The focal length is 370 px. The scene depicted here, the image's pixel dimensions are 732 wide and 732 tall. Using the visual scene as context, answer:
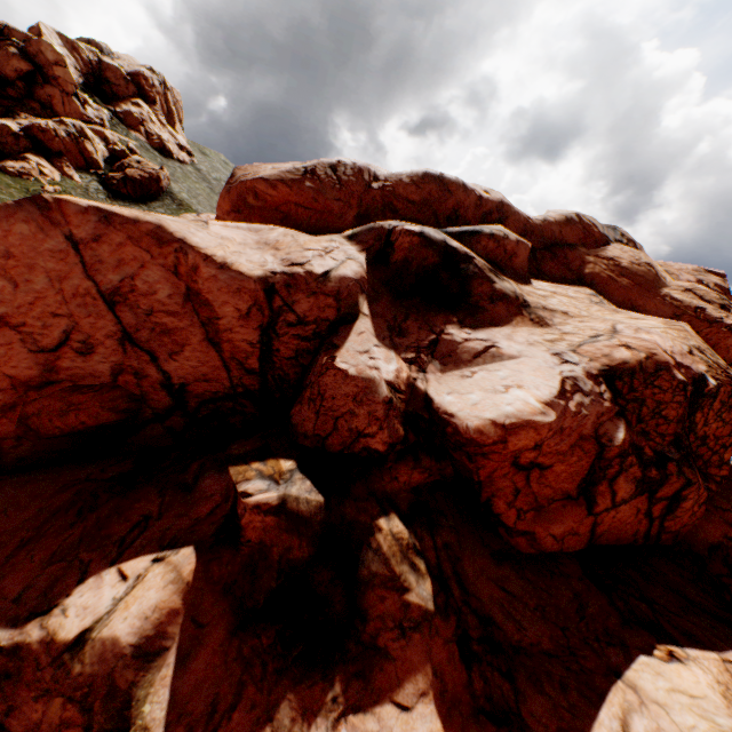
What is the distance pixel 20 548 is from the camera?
11945 millimetres

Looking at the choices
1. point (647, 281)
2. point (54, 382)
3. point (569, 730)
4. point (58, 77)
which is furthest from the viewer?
point (58, 77)

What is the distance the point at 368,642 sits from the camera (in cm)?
1132

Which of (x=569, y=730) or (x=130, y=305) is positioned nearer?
(x=569, y=730)

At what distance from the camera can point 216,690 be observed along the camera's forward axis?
34.7 ft

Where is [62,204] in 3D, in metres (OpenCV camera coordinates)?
(-13.09, -6.97, 15.77)

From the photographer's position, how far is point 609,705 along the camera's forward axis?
10.0m

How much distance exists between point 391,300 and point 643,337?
40.0 feet

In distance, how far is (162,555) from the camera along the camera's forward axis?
1216 centimetres

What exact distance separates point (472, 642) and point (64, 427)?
1804 cm

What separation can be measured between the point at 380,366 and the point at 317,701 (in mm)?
10922

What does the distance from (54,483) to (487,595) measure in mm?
16272

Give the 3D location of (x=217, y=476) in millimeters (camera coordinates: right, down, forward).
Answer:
(-5738, 4276, 14180)

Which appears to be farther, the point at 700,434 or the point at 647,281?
the point at 647,281

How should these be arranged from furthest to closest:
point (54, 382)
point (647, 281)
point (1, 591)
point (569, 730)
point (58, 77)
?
point (58, 77)
point (647, 281)
point (54, 382)
point (1, 591)
point (569, 730)

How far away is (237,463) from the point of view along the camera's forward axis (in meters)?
14.0

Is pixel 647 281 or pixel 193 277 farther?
pixel 647 281

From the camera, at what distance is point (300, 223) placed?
25.7 m

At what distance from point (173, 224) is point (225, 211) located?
11.8 m

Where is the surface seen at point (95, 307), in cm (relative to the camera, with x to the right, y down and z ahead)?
(-1198, -261, 1620)

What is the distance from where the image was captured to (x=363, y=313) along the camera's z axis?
1805 cm

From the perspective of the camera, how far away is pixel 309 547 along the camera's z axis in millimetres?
12141

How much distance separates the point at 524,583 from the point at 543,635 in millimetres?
1618
